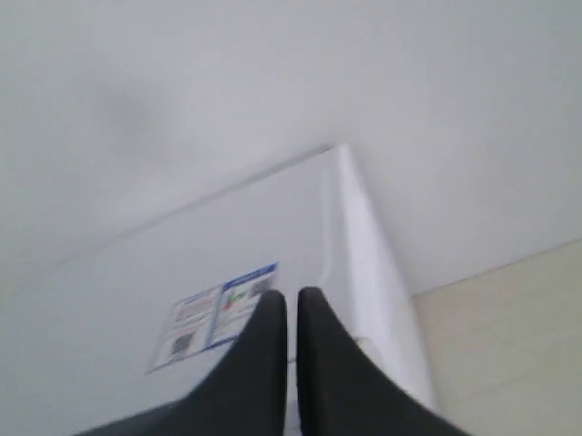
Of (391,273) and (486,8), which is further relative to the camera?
(391,273)

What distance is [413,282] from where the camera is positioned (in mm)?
646

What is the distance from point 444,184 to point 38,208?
49.8 centimetres

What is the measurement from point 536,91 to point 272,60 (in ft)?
0.92

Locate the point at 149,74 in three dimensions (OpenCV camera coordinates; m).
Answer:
(-0.148, -0.151, 0.482)

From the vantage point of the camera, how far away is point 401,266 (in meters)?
0.63

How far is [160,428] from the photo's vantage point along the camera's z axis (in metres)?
0.06

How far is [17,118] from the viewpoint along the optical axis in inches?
20.19

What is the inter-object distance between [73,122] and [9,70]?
7.7 centimetres

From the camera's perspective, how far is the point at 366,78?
48.4cm

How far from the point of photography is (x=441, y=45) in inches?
18.32

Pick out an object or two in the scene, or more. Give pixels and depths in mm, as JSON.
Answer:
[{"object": "microwave", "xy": [225, 247], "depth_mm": 436}, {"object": "stickers", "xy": [215, 317], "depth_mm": 353}]

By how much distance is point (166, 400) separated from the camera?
0.30 metres

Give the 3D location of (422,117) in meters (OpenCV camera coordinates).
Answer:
(0.145, -0.111, 0.510)

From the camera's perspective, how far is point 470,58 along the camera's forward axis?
1.553 feet

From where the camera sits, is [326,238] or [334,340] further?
[326,238]

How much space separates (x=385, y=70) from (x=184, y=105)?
21.7 cm
